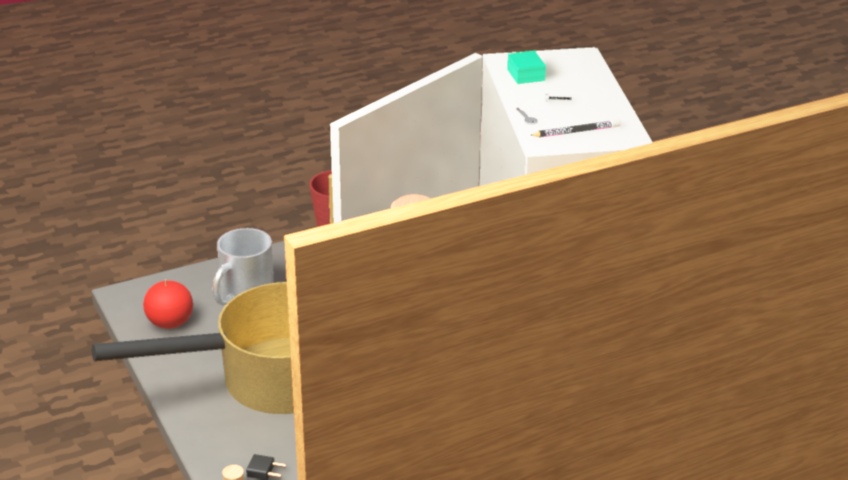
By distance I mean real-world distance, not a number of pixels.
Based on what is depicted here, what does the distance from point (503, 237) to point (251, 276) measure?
34.60 inches

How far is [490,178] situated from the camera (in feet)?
7.231

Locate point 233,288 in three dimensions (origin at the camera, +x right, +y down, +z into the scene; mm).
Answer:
(-273, 69, 2070)

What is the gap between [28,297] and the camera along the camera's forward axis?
3358 millimetres

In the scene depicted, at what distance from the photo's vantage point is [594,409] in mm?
1405

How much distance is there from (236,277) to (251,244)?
7.4cm

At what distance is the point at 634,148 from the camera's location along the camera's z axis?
128.0cm

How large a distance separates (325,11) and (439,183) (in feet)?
8.843

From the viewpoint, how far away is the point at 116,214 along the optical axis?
366.5cm

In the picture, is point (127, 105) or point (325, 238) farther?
point (127, 105)

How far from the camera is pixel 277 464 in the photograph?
5.912ft

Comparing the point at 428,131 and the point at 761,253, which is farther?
the point at 428,131

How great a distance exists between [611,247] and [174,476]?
1.744 meters

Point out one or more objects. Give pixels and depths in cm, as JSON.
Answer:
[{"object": "pencil", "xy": [577, 128], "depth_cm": 189.3}, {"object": "plug", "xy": [262, 467], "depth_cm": 178.9}]

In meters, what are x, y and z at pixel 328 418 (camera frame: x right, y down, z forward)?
(-0.083, 0.154, 1.251)

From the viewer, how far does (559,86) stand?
2011 millimetres

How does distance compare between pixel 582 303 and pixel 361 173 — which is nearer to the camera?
pixel 582 303

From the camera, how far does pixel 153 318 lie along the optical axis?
6.636 feet
